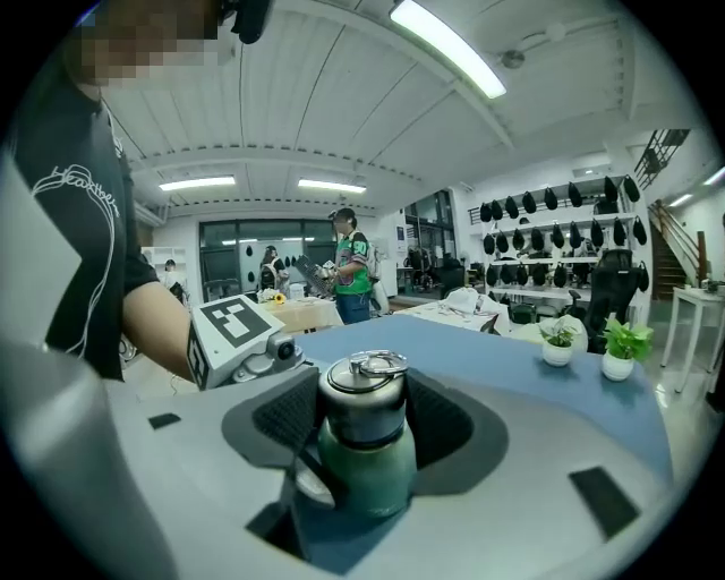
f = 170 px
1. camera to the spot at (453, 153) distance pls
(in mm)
2173 mm.
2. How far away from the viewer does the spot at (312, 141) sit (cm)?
186.6 cm.
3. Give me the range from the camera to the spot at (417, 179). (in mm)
3132 mm.
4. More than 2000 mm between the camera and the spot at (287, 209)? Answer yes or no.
Yes.
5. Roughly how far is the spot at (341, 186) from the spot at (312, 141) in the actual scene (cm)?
89.1 cm.
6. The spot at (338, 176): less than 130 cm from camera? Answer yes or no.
No.
